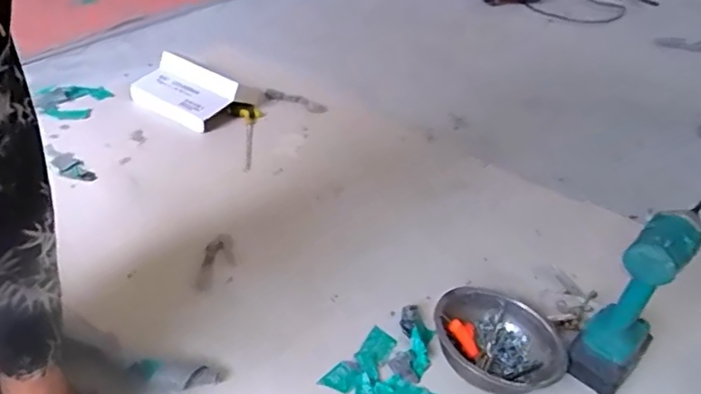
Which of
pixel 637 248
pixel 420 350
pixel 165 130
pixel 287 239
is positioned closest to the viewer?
pixel 637 248

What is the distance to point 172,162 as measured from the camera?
1.120m

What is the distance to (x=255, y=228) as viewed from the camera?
104.7 cm

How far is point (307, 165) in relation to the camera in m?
1.230

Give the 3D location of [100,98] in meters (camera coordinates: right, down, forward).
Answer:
(-0.556, -0.220, 1.296)

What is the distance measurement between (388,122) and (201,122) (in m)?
0.400

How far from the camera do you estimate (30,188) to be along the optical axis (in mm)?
509

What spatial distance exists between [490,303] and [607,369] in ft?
0.578

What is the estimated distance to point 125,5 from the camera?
1.725 metres

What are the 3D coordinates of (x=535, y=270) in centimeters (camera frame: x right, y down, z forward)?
(31.8, 12.7, 104.8)

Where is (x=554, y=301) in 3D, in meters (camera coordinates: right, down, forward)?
(0.328, 0.169, 0.981)

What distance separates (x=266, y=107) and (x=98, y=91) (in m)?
0.379

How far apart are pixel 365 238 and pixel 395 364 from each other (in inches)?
14.47

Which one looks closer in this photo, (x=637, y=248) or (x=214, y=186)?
(x=637, y=248)

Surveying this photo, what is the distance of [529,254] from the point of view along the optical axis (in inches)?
41.93

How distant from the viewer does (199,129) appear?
1.207 m

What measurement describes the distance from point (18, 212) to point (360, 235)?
28.90 inches

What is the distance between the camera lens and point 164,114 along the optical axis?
1245 millimetres

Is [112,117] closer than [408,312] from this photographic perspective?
No

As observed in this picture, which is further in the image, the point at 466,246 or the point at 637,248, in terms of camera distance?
the point at 466,246

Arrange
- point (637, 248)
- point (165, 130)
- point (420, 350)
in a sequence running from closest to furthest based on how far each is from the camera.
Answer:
point (637, 248), point (420, 350), point (165, 130)

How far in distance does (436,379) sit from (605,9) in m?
1.810

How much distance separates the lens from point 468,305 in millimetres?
913
